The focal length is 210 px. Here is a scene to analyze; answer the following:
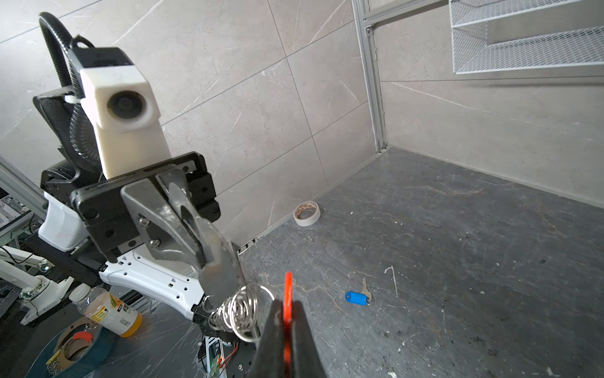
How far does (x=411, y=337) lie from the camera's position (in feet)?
1.26

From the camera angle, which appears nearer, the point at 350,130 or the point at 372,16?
the point at 372,16

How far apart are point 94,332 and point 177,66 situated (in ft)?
2.52

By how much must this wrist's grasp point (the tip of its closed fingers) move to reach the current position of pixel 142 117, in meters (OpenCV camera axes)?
(-0.099, -0.097, 0.051)

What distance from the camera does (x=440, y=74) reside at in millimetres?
584

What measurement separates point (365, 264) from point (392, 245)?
0.08 m

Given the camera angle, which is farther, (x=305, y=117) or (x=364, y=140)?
(x=364, y=140)

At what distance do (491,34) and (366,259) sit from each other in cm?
52.7

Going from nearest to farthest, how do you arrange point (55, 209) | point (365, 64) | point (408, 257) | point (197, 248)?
1. point (197, 248)
2. point (55, 209)
3. point (408, 257)
4. point (365, 64)

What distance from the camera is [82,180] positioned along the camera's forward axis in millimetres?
234

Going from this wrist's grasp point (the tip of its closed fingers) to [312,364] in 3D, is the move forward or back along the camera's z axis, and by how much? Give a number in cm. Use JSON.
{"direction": "back", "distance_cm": 3.4}

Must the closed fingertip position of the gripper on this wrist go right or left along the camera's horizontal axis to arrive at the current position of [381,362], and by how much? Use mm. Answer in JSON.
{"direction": "right", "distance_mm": 167}

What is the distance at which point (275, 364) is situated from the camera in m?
0.06

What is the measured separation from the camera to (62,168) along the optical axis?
0.789ft

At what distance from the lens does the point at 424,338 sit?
0.37 metres

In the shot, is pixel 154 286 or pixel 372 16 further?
pixel 372 16

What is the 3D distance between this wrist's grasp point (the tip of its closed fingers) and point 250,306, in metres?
0.06

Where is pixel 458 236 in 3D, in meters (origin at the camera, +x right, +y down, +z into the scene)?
(0.389, 0.100, 0.482)

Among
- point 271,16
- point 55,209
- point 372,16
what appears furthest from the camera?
point 372,16

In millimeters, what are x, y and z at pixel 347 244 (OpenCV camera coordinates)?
(162, 143, 581)

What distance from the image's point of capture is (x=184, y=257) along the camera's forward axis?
15.6cm

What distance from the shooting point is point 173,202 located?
0.16 metres

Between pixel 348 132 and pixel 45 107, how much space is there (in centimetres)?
81.2

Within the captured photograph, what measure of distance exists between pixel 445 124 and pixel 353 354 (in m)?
0.64

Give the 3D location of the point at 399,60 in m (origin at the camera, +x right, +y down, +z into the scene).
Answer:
(0.354, -0.383, 0.673)

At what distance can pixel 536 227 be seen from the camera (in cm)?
43.4

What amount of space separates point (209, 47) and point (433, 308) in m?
0.77
